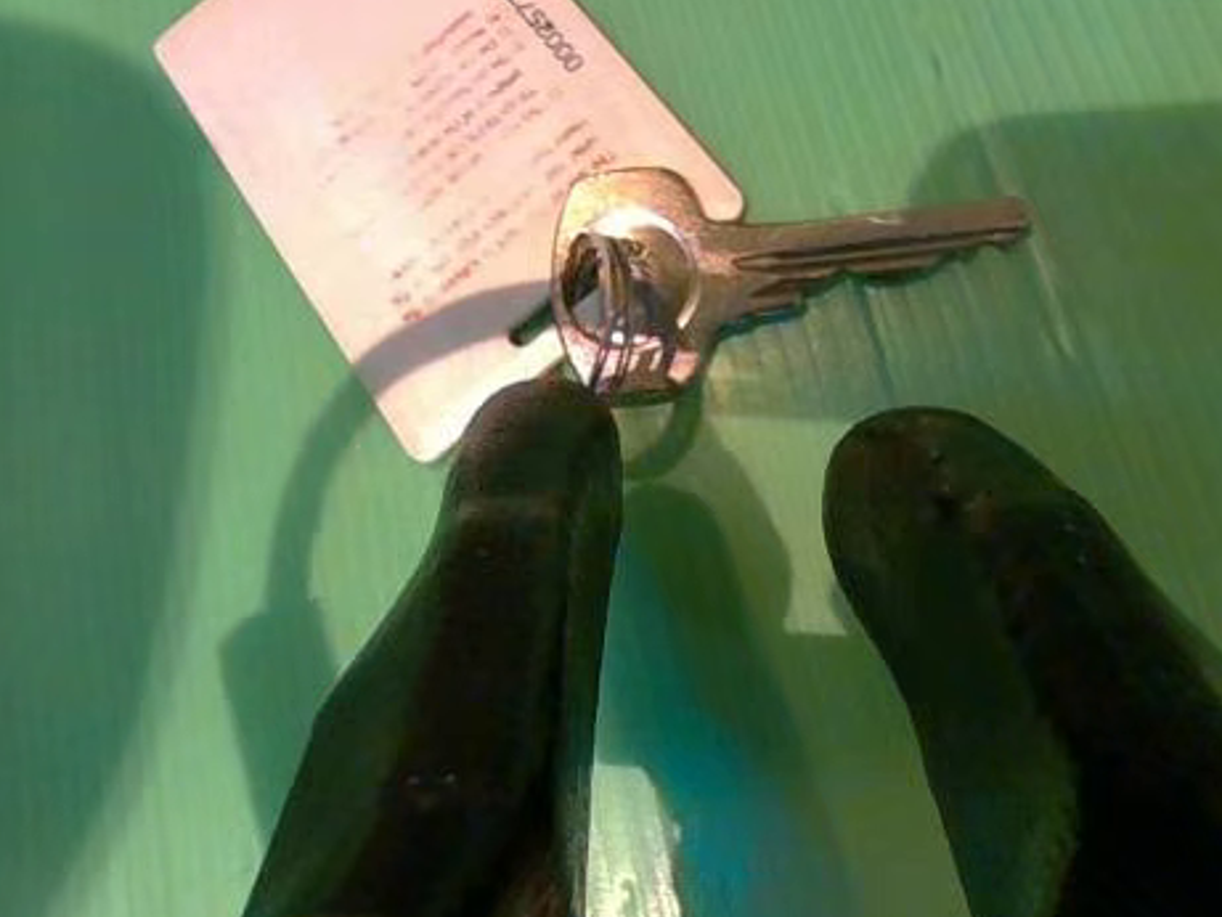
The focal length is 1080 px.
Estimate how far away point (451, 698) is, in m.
0.06
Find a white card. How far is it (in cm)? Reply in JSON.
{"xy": [396, 80], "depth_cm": 13.9}
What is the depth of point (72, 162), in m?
0.15
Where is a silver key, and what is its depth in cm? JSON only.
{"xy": [656, 279], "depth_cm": 11.6}
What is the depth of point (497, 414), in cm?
9.8
